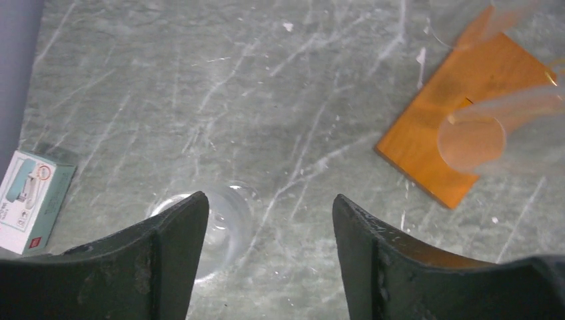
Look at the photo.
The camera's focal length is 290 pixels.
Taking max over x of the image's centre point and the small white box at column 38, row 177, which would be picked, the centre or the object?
the centre

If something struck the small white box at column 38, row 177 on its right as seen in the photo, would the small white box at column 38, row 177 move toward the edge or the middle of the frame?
the edge

